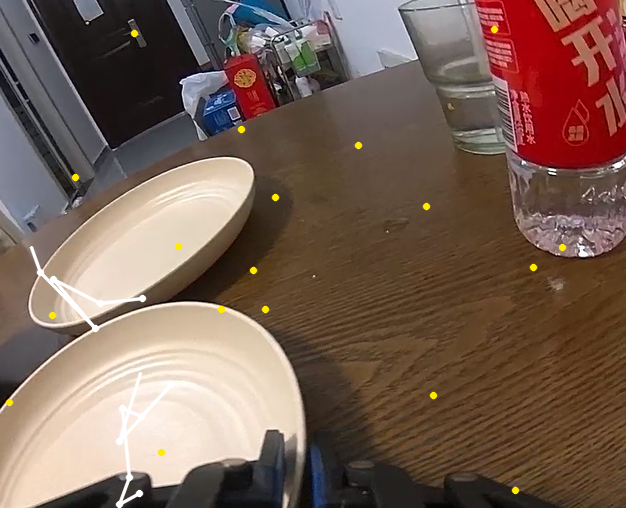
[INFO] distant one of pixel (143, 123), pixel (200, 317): pixel (143, 123)
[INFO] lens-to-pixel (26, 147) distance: 302 centimetres
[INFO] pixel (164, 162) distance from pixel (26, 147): 322 centimetres
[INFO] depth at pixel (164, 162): 56 centimetres
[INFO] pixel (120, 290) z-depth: 32 centimetres
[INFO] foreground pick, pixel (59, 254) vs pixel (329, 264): pixel (329, 264)
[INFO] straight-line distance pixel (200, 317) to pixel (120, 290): 15 centimetres
